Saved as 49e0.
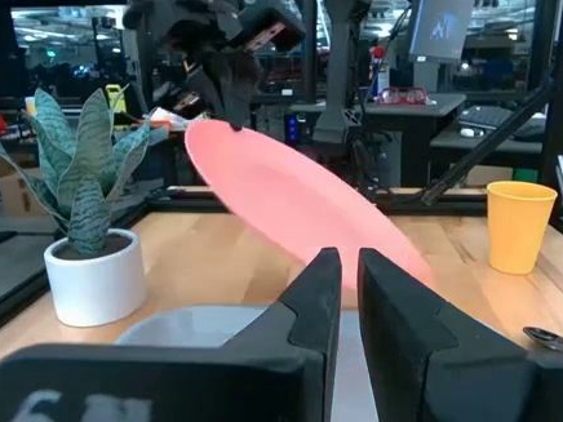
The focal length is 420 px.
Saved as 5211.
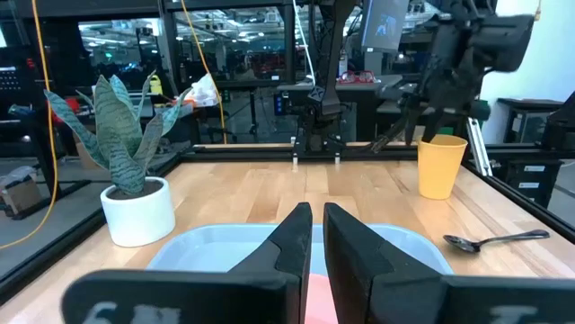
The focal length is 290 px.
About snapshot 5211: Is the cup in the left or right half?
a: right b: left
a: right
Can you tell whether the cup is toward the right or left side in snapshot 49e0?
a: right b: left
a: right
